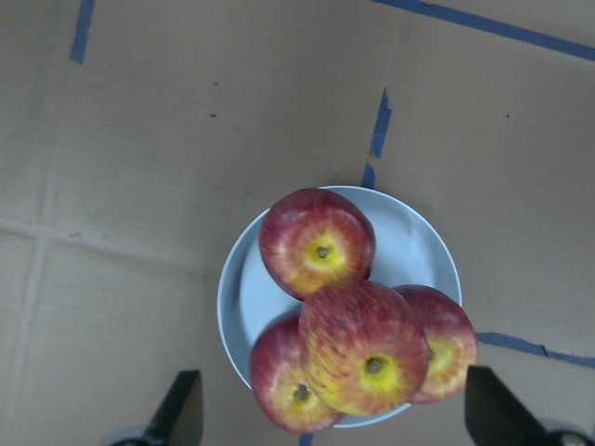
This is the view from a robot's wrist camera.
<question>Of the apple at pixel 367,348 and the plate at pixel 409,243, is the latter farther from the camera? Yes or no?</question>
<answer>Yes</answer>
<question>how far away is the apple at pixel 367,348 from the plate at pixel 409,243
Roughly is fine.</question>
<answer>13 cm</answer>
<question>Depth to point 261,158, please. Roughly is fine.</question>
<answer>35 cm</answer>
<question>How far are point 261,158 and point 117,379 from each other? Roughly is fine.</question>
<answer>22 cm</answer>
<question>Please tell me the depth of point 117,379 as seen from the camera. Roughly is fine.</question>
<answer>36 cm</answer>
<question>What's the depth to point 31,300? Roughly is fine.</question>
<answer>35 cm</answer>
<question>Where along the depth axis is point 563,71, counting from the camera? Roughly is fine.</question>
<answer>36 cm</answer>
